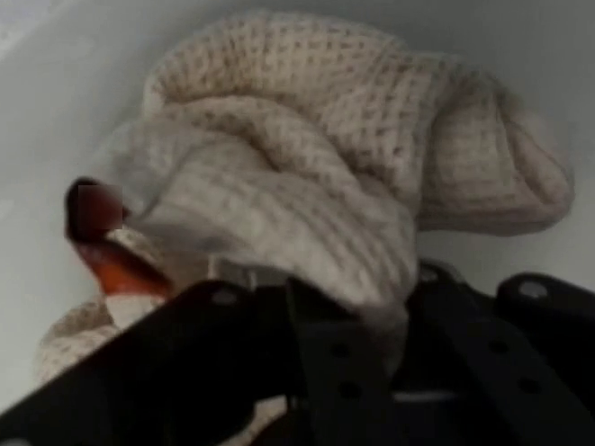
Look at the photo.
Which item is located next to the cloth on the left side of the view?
A glossy reddish-brown item is next to the cloth.

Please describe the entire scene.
A crumpled beige cloth with a waffle-like weave lies on a smooth, pale surface. Black gripper parts extend into view from the bottom of the picture, and part of the cloth is between them. A glossy reddish-brown item is visible at the left, beside the cloth.

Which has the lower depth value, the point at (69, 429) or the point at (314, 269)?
the point at (69, 429)

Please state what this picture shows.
The picture shows a black gripper at a crumpled, beige, waffle-textured cloth on a pale surface.

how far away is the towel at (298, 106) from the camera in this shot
5.9 inches

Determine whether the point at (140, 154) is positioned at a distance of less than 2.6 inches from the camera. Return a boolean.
false

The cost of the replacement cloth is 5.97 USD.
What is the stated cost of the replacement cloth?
The stated cost is 5.97 USD.

